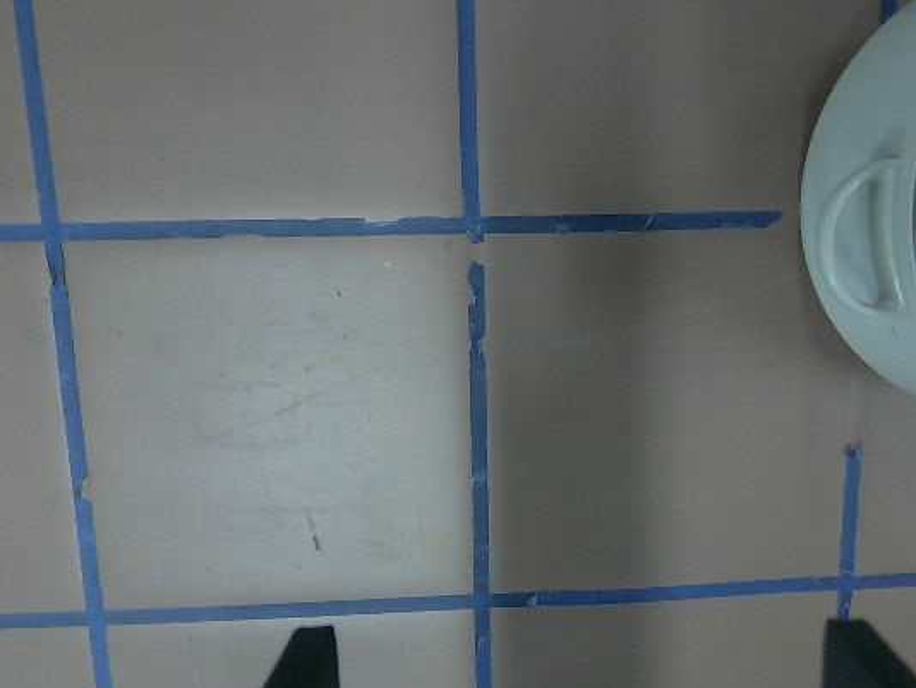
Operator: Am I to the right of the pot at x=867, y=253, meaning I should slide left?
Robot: no
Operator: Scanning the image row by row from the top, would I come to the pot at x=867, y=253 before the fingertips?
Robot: yes
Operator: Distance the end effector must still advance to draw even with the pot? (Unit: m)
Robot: 0.230
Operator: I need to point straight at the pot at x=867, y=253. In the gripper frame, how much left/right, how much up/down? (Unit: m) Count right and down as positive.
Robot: 0.158, -0.083
